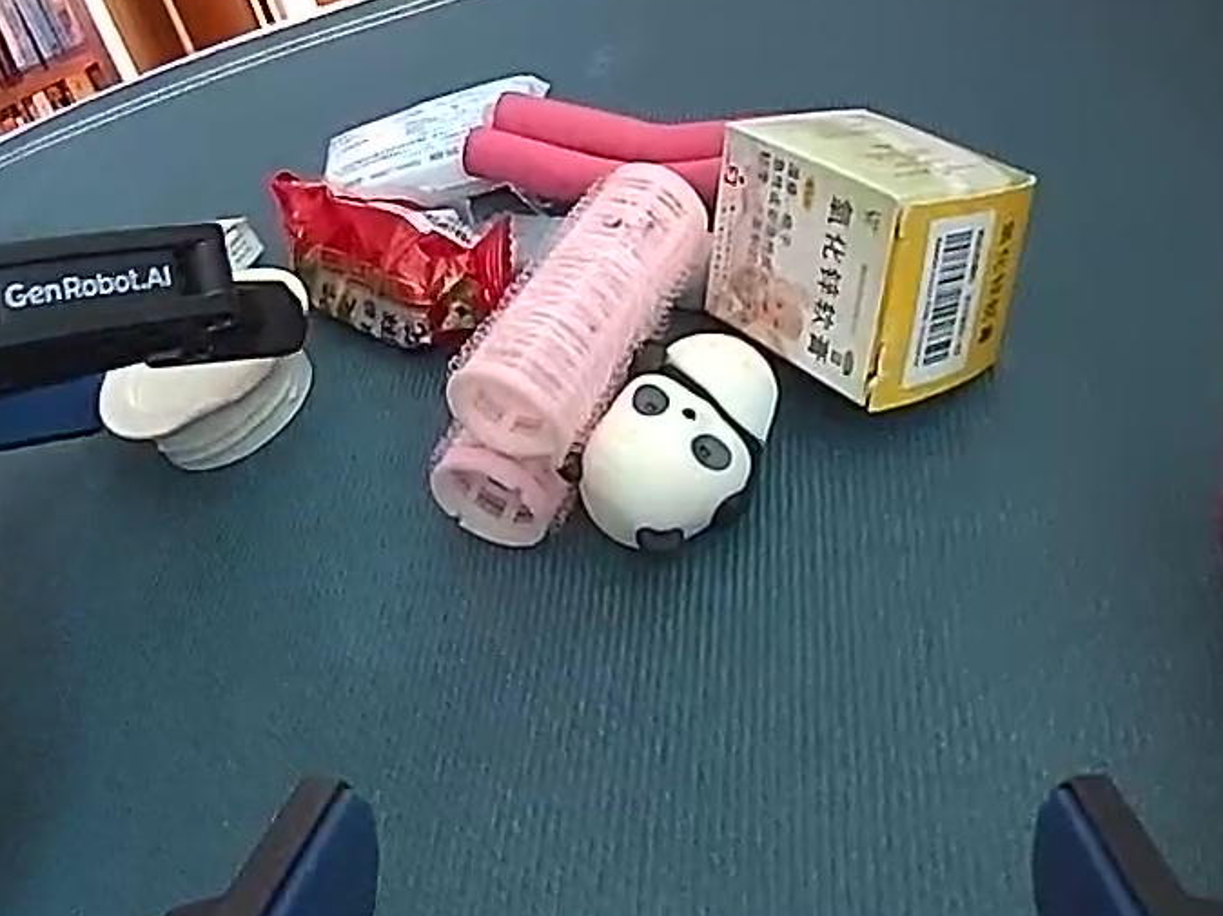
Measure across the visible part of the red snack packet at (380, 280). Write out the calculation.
Actual span: about 3.6 cm
Endpoints: (370, 334), (396, 204)
Span in pixels = sqrt((396 - 370)^2 + (334 - 204)^2) = 133 px
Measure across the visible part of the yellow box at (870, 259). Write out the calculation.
Actual span: about 6.3 cm
Endpoints: (716, 230), (1013, 287)
Span in pixels = sqrt((1013 - 716)^2 + (287 - 230)^2) = 302 px
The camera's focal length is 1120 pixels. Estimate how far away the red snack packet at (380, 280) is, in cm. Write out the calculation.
Depth = focal length * actual span / span in pixels = 1120 * 3.6 / 133 = 30.3 cm
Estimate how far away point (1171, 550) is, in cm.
19.5
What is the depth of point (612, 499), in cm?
21.0
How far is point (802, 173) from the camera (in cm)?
20.9
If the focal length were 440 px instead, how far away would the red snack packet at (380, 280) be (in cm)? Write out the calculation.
Depth = focal length * actual span / span in pixels = 440 * 3.6 / 133 = 11.9 cm
